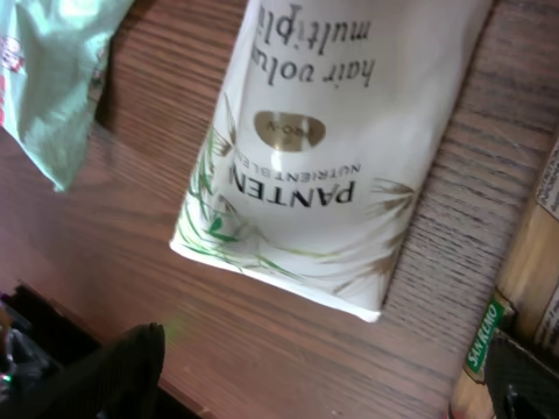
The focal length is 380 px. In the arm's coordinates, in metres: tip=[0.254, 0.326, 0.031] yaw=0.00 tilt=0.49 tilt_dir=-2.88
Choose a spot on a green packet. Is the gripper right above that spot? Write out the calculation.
Green packet: at (32, 58)
Where the gripper would land: (356, 292)
Gap right in the image: about -0.105 m
Gap up in the image: about 0.058 m
Image right, in the arm's axes = (cos(yaw), sin(yaw)) = (cos(0.00), sin(0.00)) = (1.000, 0.000)
Image up, in the arm's axes = (-sin(yaw), cos(yaw)) = (0.000, 1.000)
Move = gap right * image right + gap up * image up = -0.105 * (1.000, 0.000) + 0.058 * (0.000, 1.000) = (-0.105, 0.058) m
New position = tip + move = (0.254, 0.326) + (-0.105, 0.058) = (0.149, 0.384) m
Distance to move = sqrt((-0.105)^2 + 0.058^2) = 0.120 m
Lined up (within 0.02 m)? 0.120 >= 0.02, so no
